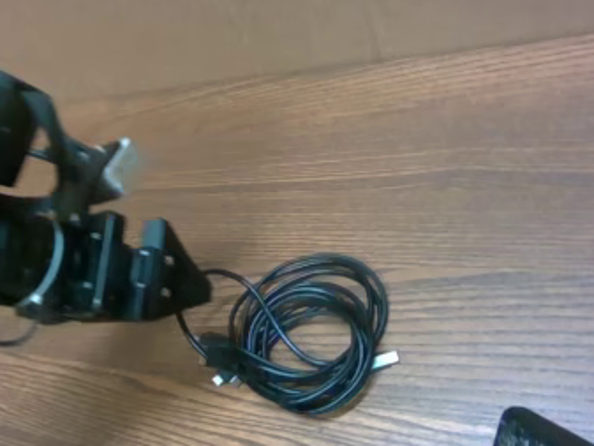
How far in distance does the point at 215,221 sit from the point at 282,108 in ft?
0.52

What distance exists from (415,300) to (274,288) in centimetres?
12.2

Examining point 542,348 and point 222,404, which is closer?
point 542,348

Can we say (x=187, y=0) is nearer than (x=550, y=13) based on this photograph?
No

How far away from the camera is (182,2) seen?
62.2 centimetres

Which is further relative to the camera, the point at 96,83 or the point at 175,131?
the point at 96,83

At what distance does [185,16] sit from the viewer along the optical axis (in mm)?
638

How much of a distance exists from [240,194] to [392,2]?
0.24 meters

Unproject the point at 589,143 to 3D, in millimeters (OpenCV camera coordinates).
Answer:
(239, -66, 509)

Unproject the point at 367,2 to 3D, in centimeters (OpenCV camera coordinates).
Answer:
(6.8, -22.0, 58.5)

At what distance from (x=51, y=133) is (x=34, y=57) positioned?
0.51 meters

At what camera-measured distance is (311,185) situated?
22.58 inches

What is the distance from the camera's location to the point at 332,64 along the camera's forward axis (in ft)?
2.16

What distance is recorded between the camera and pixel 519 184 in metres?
0.51

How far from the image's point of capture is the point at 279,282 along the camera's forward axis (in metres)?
0.52

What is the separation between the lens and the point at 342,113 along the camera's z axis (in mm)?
616

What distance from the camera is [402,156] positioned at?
0.56 m

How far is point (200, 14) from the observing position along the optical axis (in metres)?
0.63

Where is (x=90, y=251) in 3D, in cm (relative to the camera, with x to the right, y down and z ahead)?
(-13.1, 1.8, 34.9)

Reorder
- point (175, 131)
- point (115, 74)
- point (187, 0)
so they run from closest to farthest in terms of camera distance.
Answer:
1. point (187, 0)
2. point (175, 131)
3. point (115, 74)

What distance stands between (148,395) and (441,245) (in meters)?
0.28

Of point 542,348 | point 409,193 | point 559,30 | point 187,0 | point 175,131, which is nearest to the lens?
point 542,348

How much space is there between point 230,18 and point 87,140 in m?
0.26
